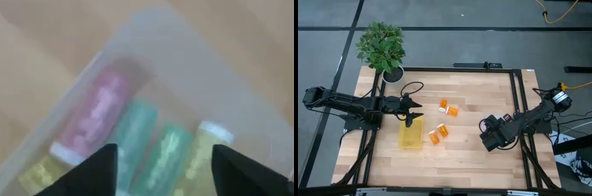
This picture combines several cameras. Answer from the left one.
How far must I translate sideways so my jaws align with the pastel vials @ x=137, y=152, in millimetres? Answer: 15 mm to the left or so.
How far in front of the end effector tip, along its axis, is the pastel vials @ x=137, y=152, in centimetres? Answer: 7.4 cm forward.
